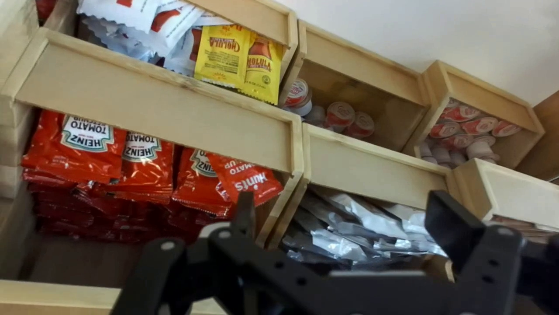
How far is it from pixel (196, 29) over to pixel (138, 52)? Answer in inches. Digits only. 2.0
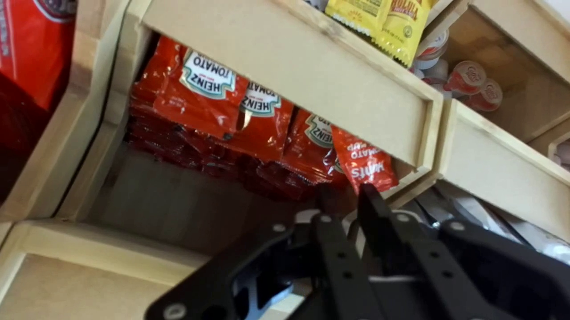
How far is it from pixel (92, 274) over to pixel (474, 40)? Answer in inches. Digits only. 13.0
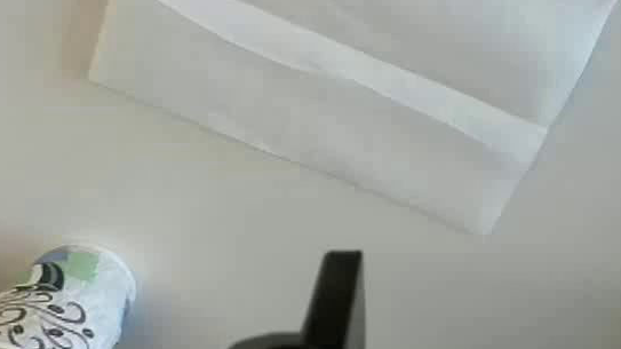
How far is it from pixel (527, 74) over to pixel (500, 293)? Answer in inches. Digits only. 5.4
